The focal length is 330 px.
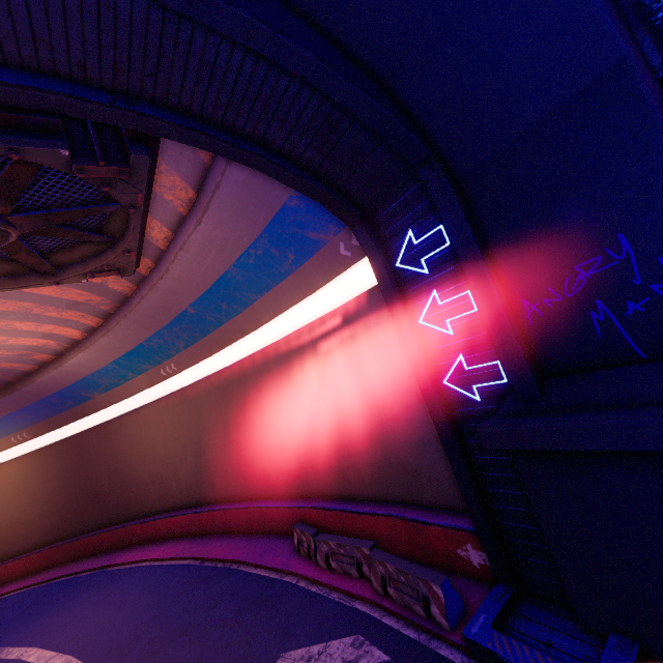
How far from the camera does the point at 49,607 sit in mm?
16016

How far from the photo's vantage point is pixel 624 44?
13.4 ft

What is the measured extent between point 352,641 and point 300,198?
1059 centimetres

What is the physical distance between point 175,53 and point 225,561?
1654cm

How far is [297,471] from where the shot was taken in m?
13.6

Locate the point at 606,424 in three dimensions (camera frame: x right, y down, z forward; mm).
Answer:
(3844, 1296, 4633)

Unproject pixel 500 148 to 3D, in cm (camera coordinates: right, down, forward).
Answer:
(279, -301, 546)

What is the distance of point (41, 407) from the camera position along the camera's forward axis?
21156 mm

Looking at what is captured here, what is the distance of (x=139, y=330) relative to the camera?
15133 millimetres

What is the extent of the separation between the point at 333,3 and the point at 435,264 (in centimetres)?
448

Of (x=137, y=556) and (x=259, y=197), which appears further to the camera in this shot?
(x=137, y=556)

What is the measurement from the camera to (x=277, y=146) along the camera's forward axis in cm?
664

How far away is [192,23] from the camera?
15.0ft

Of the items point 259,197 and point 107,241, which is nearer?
point 259,197

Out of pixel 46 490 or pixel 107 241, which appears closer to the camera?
pixel 107 241

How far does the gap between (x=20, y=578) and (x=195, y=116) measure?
31.6m

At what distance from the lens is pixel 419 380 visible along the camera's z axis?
7645 millimetres

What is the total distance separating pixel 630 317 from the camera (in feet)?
15.5

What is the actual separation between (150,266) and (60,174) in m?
5.26

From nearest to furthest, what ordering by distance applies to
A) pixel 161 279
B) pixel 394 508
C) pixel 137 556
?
pixel 394 508, pixel 161 279, pixel 137 556

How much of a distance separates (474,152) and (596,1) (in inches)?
81.0

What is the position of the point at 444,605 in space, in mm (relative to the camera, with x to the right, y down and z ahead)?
(2381, 5750, 6957)

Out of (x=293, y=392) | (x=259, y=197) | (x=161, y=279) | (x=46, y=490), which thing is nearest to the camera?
(x=259, y=197)
